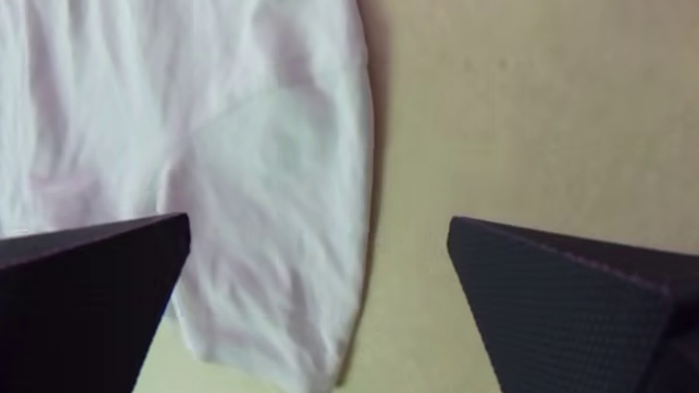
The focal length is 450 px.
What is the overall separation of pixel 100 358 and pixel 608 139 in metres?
0.191

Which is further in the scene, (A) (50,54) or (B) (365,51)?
(A) (50,54)

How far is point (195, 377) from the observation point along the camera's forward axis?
30.6 cm

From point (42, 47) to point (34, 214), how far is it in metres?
0.160

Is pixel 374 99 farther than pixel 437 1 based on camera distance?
Yes

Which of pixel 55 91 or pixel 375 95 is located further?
pixel 55 91

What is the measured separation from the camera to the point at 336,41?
20.0cm

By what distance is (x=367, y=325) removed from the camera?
0.237m

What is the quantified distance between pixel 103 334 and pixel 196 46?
0.199 meters

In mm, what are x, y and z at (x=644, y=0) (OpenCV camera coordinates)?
(127, -75, 148)

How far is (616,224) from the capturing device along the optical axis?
177mm

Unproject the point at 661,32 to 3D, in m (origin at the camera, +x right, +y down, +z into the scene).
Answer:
(0.134, -0.061, 0.148)

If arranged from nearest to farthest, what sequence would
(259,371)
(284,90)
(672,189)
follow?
(672,189)
(284,90)
(259,371)

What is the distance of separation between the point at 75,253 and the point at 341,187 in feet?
0.532

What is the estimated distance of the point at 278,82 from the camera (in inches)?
8.55

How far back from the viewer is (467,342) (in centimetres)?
21.9

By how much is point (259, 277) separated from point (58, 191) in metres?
0.205

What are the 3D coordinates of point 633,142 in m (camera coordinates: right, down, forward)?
(0.122, -0.017, 0.166)

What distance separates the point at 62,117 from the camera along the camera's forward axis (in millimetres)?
297

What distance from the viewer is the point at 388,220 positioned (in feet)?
0.713

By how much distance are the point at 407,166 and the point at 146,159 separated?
0.167m

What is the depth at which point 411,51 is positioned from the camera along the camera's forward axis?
19.2 cm

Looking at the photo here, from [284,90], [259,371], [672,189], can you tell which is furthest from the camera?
[259,371]
